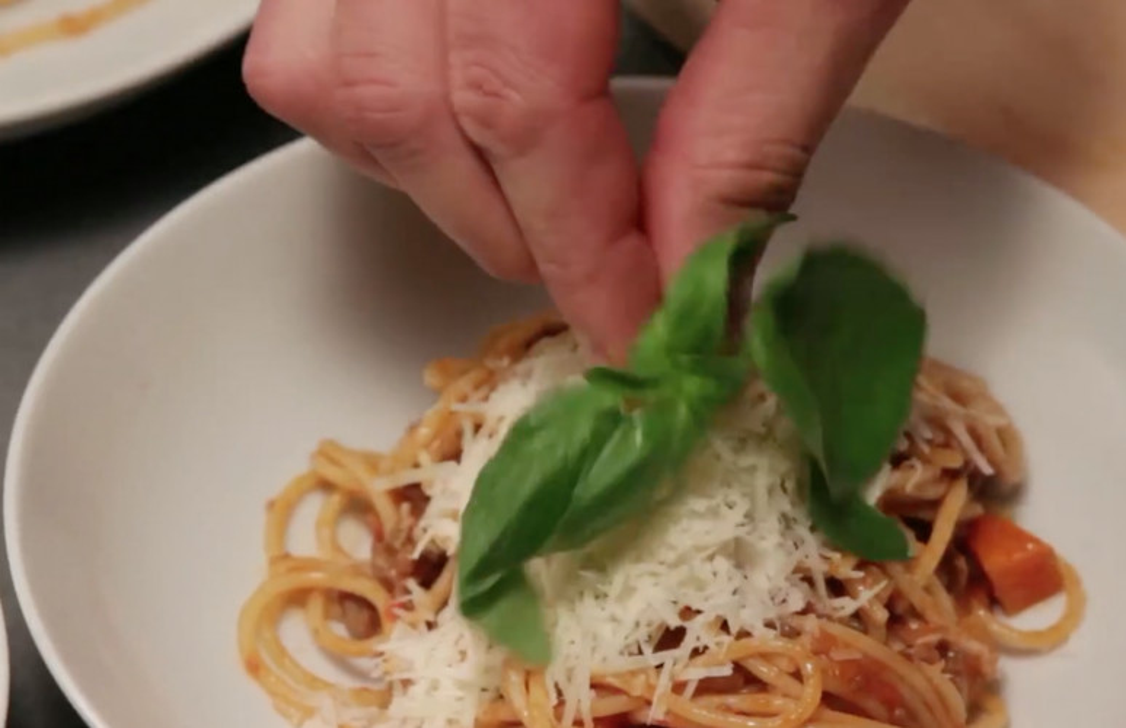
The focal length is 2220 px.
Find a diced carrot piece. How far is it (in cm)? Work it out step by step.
Position in the image: (1014, 562)
Endpoints: (975, 519), (1045, 599)
Size in the image = √((1045 - 975)² + (599 - 519)²) = 106 px
True size ≈ 1.8 cm
Distance = focal length · true size / size in the image = 2220 · 1.8 / 106 = 37.7 cm
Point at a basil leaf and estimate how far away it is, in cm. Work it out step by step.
Position in the image: (839, 358)
Endpoints: (825, 251), (857, 489)
Size in the image = √((857 - 825)² + (489 - 251)²) = 240 px
True size ≈ 3.8 cm
Distance = focal length · true size / size in the image = 2220 · 3.8 / 240 = 35.1 cm
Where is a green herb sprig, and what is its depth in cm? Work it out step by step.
Position in the image: (676, 402)
Endpoints: (458, 559), (908, 297)
Size in the image = √((908 - 458)² + (559 - 297)²) = 521 px
True size ≈ 7.9 cm
Distance = focal length · true size / size in the image = 2220 · 7.9 / 521 = 33.7 cm
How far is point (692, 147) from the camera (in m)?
0.33
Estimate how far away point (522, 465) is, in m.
0.34
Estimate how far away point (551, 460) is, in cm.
33.3
